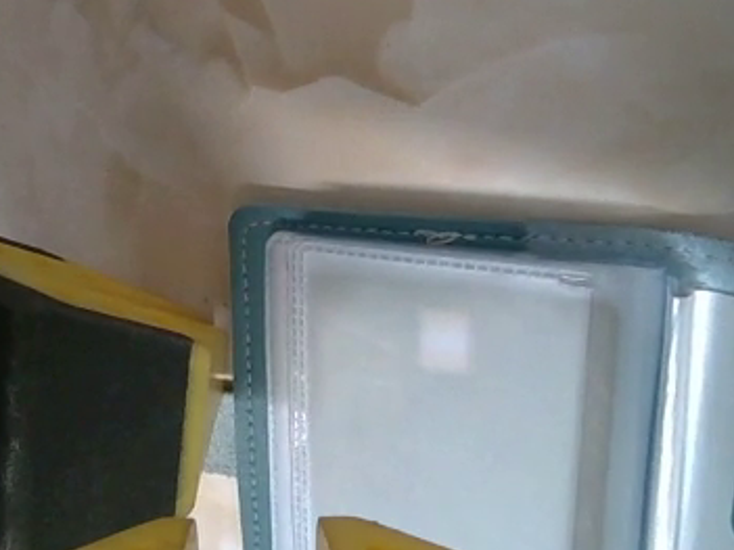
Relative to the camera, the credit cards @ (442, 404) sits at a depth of 15.1 cm.
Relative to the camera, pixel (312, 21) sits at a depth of 15.2 cm.
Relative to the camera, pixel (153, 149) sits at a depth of 17.2 cm.
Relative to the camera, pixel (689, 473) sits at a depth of 14.0 cm.
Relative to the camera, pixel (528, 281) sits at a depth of 14.0 cm.
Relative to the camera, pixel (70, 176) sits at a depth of 18.2 cm.
